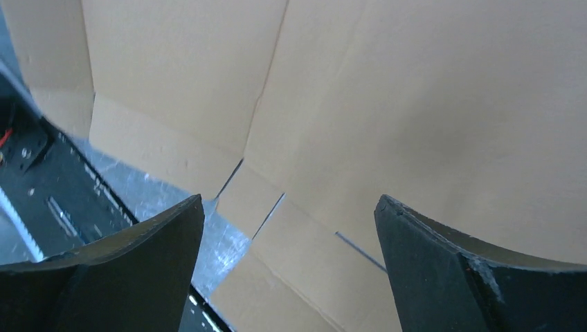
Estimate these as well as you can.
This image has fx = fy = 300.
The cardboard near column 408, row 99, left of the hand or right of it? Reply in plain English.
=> My answer: right.
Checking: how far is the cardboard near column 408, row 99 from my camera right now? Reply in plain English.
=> Estimated at 26.9 cm.
